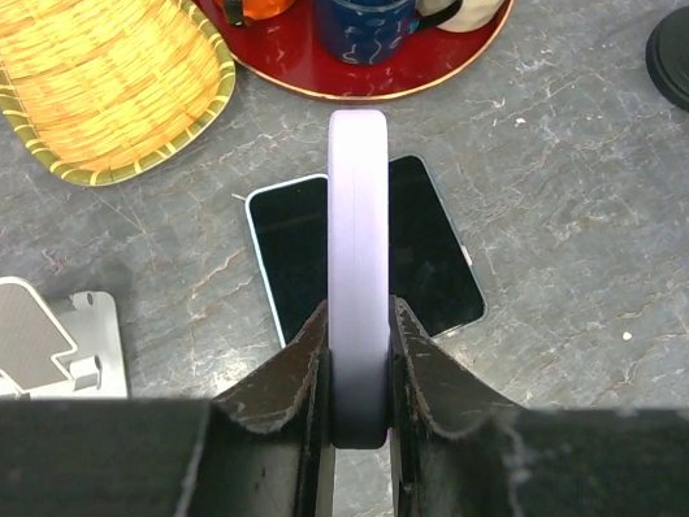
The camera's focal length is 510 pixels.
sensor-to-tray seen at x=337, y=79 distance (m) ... 0.433
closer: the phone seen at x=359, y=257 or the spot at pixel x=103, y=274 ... phone seen at x=359, y=257
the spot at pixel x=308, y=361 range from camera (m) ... 0.098
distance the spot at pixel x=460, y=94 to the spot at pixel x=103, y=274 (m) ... 0.331
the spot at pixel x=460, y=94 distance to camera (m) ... 0.441
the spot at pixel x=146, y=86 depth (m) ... 0.423
